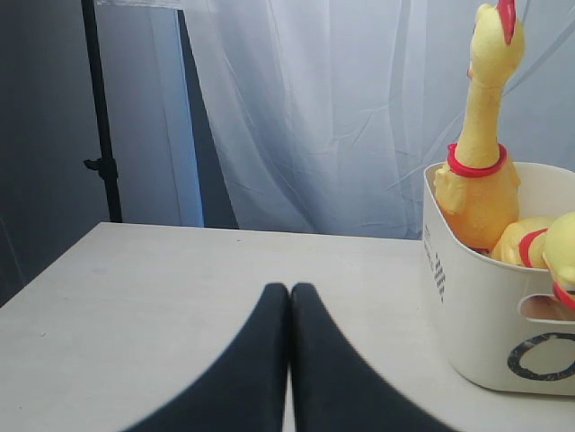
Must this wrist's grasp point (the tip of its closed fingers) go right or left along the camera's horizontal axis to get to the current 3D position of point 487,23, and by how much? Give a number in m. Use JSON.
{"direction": "right", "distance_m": 0.149}

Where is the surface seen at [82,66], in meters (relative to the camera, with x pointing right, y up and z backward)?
(-0.485, 0.307, -1.060)

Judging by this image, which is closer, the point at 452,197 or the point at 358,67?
the point at 452,197

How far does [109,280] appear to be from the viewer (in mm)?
590

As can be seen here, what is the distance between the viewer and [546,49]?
25.28 inches

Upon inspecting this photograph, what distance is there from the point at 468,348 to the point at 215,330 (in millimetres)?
262

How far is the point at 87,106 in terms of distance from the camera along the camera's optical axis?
3.616 feet

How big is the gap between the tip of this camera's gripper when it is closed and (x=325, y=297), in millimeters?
438

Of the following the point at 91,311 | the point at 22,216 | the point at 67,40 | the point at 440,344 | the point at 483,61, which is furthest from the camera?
the point at 22,216

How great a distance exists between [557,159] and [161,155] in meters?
0.857

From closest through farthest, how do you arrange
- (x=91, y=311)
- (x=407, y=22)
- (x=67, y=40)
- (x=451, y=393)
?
(x=451, y=393)
(x=91, y=311)
(x=407, y=22)
(x=67, y=40)

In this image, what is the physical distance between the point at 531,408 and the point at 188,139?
84.2 centimetres

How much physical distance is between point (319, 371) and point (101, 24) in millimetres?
1091

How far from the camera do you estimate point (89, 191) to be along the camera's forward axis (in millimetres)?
1209

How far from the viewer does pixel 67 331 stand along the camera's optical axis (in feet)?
1.647

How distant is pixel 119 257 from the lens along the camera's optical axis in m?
0.641

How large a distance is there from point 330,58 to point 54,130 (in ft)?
2.625

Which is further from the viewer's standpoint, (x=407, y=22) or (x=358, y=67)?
(x=358, y=67)

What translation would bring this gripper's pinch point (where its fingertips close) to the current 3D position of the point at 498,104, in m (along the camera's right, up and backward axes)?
(0.179, 0.109, -0.260)

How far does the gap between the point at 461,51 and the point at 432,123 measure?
11.6 centimetres

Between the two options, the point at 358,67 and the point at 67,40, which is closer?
the point at 358,67

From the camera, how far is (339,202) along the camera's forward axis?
852 millimetres

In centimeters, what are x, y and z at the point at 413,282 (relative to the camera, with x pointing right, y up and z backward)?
(16.4, -11.1, -57.0)

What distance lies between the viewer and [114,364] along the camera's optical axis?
0.455 m

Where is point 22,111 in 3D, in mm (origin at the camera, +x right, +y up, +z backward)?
(-678, 217, -1150)

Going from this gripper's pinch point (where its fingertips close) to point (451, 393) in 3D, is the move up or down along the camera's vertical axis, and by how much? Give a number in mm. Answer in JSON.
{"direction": "down", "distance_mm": 151}

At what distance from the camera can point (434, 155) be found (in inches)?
29.45
